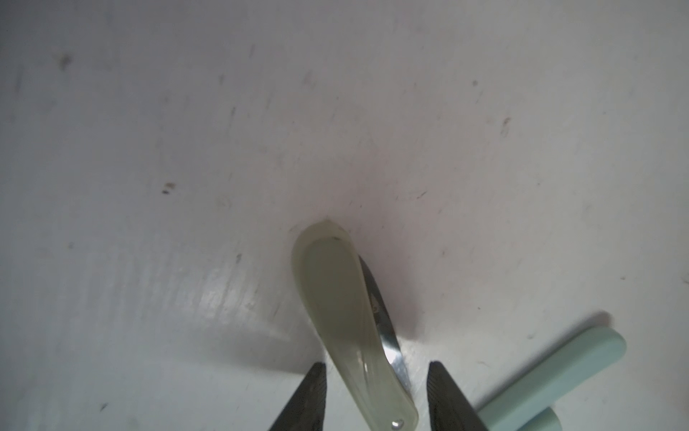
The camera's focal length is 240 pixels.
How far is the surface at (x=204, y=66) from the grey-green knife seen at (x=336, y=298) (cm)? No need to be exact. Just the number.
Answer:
8
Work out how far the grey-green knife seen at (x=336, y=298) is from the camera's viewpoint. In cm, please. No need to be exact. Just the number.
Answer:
8
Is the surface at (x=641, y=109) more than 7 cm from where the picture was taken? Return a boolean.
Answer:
True
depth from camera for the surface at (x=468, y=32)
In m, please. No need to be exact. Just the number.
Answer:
0.08
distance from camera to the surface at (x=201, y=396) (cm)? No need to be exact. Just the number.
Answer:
9
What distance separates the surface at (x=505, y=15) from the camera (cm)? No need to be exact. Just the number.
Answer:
8
